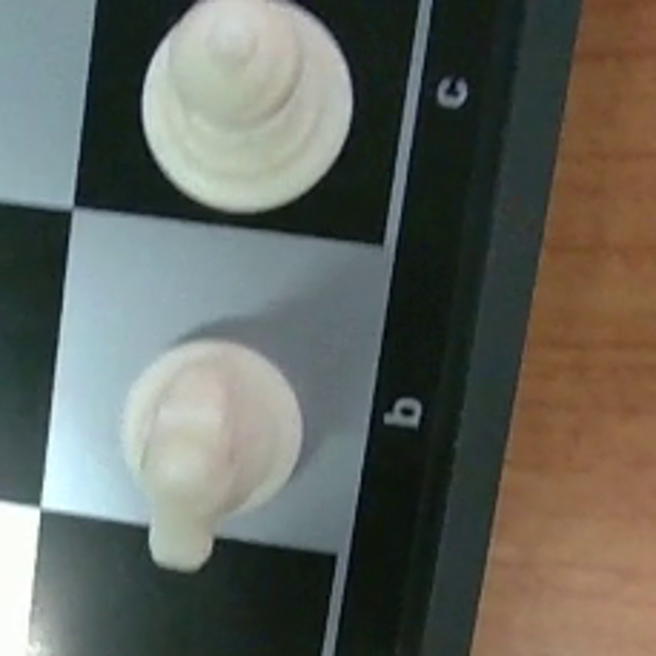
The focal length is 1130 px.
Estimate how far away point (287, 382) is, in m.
0.11
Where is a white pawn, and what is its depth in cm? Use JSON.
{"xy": [213, 425], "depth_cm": 8.6}
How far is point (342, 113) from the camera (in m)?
0.10
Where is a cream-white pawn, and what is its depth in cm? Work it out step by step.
Position in the image: (244, 95)
Edges: (176, 182), (319, 21)
Size in pixels = sqrt((319 - 176)^2 + (182 - 21)^2) = 215 px
Physical size ≈ 2.0 cm
Distance = focal length * physical size / size in pixels = 1130 * 2.0 / 215 = 10.5 cm
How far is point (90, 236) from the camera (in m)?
0.12
